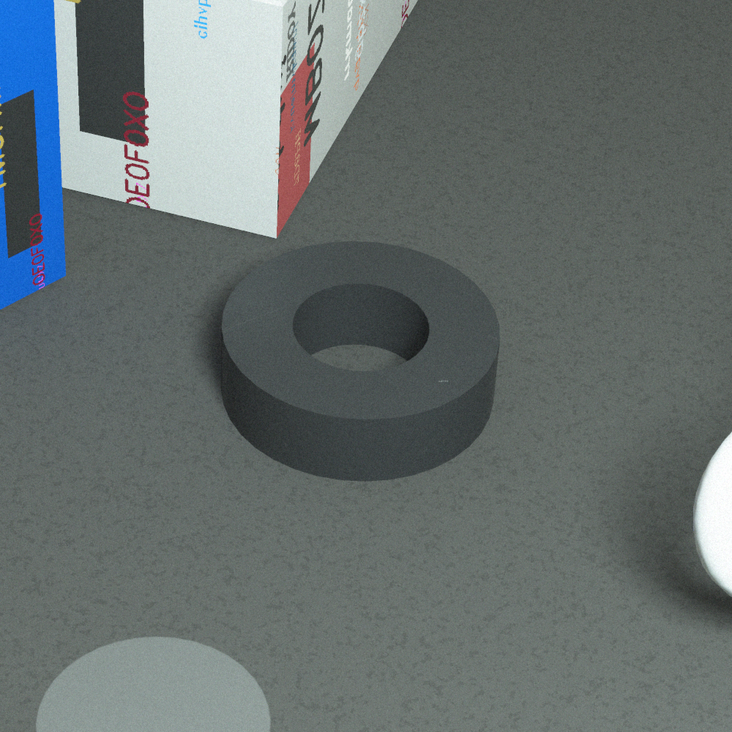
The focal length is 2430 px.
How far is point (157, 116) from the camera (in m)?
0.609
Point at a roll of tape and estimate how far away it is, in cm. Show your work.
Position in the image: (354, 405)
Edge pixels: (221, 354), (496, 368)
Apparent span = sqrt((496 - 221)^2 + (368 - 354)^2) = 275 px
Real span: about 6.3 cm
Depth = focal length * real span / apparent span = 2430 * 6.3 / 275 = 55.7 cm
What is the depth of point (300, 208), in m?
0.632
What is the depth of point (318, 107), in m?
0.630
